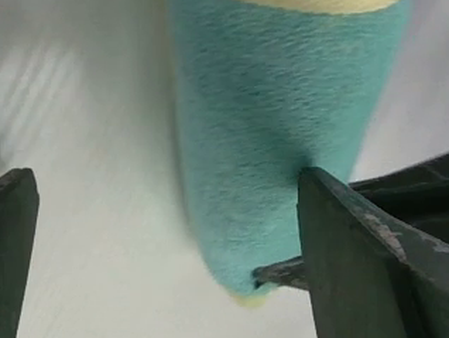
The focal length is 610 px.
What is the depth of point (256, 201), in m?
0.170
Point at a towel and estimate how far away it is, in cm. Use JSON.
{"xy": [257, 10], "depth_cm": 13.1}
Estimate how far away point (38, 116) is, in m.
0.154
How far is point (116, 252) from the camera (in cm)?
20.1
